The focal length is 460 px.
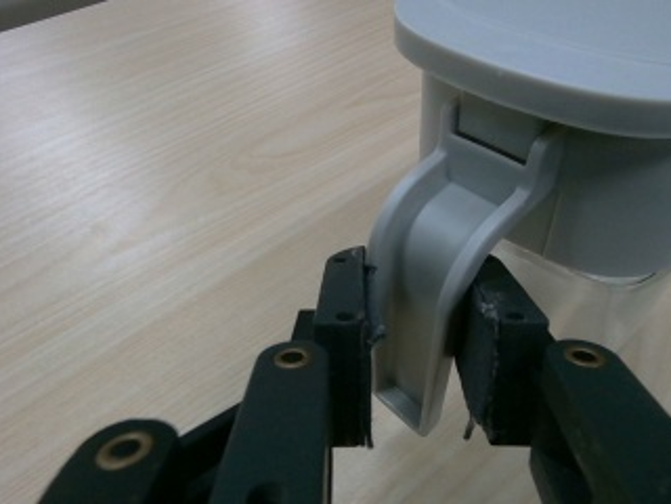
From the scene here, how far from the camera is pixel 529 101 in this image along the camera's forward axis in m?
0.067

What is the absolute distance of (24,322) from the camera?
0.625ft

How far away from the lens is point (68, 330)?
0.609 ft

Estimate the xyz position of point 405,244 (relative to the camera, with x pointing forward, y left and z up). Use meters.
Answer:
(0.094, -0.015, 0.002)

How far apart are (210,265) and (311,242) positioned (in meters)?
0.044

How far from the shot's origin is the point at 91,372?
0.563 ft

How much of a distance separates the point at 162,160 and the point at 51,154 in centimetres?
6.8

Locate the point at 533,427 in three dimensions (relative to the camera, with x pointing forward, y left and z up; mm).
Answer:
(74, -34, -30)

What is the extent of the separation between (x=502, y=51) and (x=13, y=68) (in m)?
0.398

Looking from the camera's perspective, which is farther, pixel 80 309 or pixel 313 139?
pixel 313 139

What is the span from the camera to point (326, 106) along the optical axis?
281 millimetres

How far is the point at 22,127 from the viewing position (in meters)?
0.294

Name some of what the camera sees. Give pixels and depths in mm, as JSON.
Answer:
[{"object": "grey latch", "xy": [443, 261], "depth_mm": 88}, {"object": "lid", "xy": [609, 53], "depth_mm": 66}]

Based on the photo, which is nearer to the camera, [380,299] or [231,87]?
[380,299]

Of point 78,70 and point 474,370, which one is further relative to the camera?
point 78,70

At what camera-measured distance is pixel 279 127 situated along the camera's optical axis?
27.0 centimetres

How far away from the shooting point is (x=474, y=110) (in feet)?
0.270
